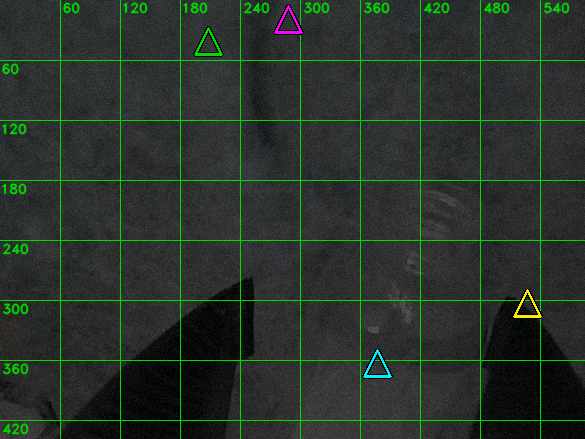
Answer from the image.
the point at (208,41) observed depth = 116 mm
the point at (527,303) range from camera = 139 mm
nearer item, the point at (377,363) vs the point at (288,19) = The point at (288,19)
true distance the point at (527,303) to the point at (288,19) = 101 mm
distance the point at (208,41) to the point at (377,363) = 105 mm
